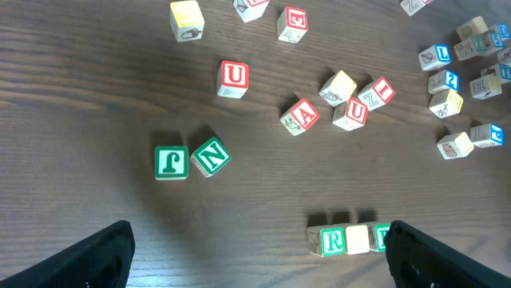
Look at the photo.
With y pointing up, when moving the mouse from the red-lettered cube at (300,117) to the numbered cube at (291,22), is the vertical offset positive or negative?
Answer: Positive
To get closer to the red-lettered cube at (300,117), which way should the gripper slide sideways in the camera's view, right or left?
Answer: Right
For 'the gripper does not have the numbered cube at (291,22) on its ___ side' to be inaccurate in the camera view, which word goes in the blank, left or right?
Answer: Right
